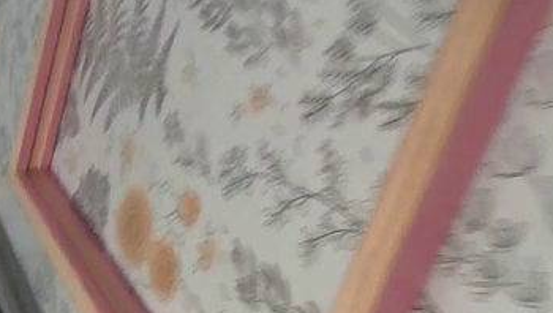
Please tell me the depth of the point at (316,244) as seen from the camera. 25.3 cm
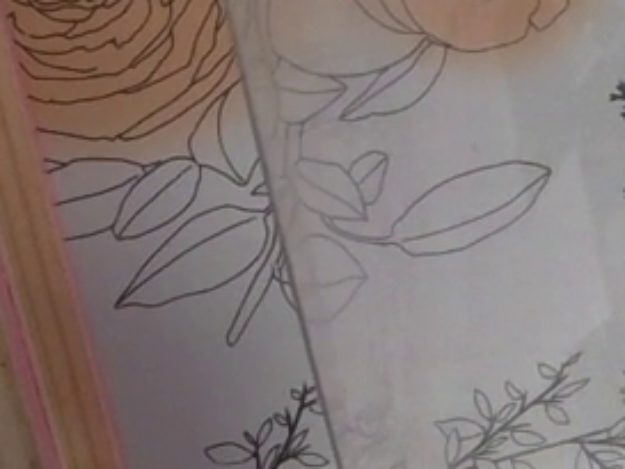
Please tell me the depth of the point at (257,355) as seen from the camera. 11.1 cm
